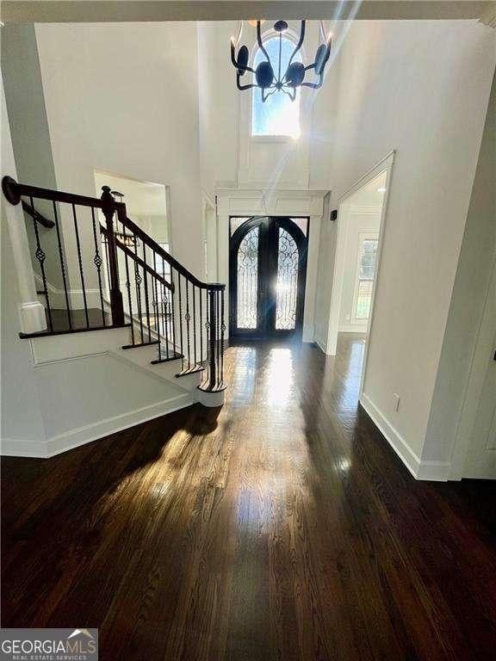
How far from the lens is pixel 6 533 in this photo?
1.45 m

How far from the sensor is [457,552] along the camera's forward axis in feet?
4.66

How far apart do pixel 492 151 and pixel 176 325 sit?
3502 mm

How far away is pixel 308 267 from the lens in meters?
5.04

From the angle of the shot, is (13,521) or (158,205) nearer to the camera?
(13,521)

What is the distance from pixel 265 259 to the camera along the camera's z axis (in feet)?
16.6

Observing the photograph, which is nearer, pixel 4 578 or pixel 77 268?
pixel 4 578

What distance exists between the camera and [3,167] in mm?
1591

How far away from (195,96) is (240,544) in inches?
183

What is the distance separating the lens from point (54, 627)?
3.59ft

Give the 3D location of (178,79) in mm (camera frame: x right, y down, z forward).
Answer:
(-849, -3073, 3279)

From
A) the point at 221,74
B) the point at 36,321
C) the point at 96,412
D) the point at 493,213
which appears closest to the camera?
the point at 493,213

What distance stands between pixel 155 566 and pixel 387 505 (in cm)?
138

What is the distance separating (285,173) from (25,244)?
13.9 ft

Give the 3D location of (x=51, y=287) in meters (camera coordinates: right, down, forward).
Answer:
(-2.20, -0.49, 3.00)

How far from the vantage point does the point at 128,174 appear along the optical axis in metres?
3.10

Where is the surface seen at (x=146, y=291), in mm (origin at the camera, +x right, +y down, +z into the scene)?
(-918, -356, 2432)

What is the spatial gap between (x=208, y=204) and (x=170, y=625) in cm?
460

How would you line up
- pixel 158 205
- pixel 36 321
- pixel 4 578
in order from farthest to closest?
pixel 158 205, pixel 36 321, pixel 4 578

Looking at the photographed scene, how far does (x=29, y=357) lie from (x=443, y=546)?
9.07 ft

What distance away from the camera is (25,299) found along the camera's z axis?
1806 millimetres

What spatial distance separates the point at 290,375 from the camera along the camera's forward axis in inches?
144
